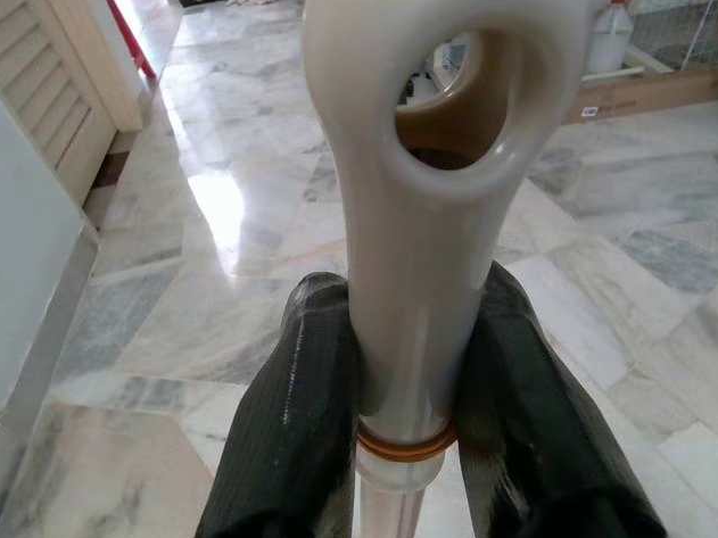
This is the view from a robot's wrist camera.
Depth reading at the spot at pixel (221, 341)? 1049 millimetres.
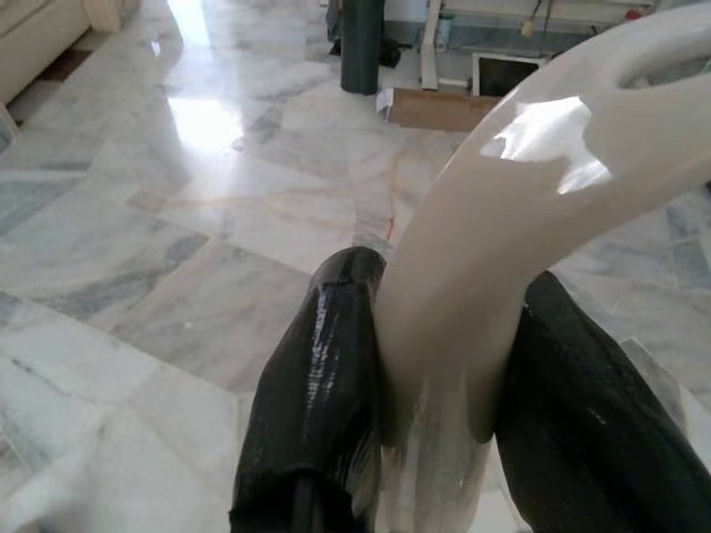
Depth reading at the spot at pixel (196, 321)? 905 millimetres.
